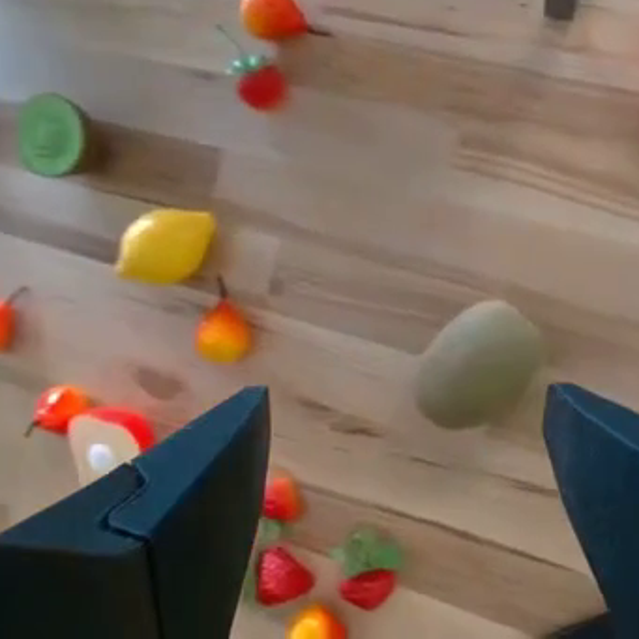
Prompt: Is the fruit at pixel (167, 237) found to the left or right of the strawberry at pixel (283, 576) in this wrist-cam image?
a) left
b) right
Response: a)

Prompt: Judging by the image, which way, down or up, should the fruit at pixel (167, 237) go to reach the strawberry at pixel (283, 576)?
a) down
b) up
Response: a)

